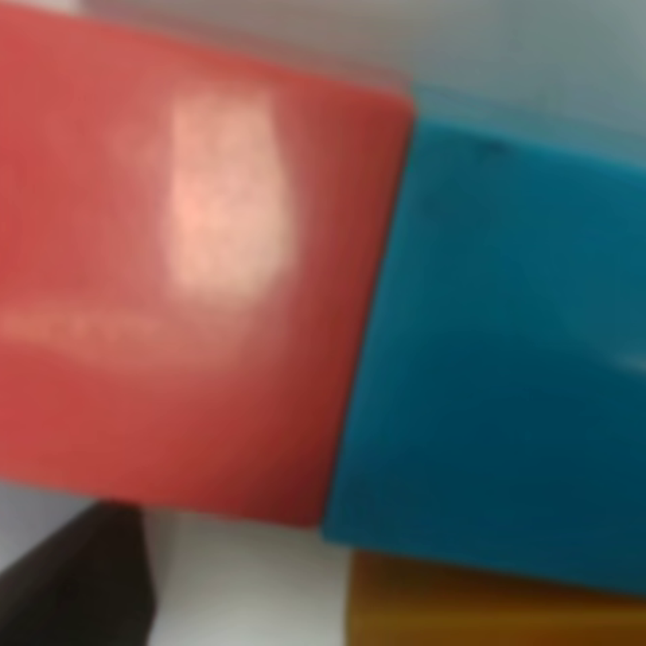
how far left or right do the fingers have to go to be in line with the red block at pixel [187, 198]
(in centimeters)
left 2.4
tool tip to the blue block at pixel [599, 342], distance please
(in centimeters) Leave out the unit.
5.2
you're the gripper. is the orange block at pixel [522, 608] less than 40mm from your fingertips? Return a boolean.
True
